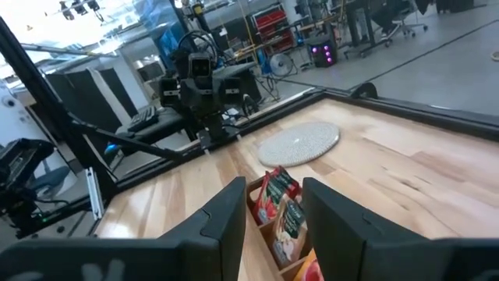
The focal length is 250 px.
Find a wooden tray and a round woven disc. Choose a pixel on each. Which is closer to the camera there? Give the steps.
Wooden tray: at (288, 270), depth ≈ 24.9 cm
Round woven disc: at (306, 140), depth ≈ 57.9 cm
Compare the depths: 24.9 < 57.9
Answer: wooden tray
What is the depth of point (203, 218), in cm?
6.9
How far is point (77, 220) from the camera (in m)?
0.690
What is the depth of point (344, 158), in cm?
47.2
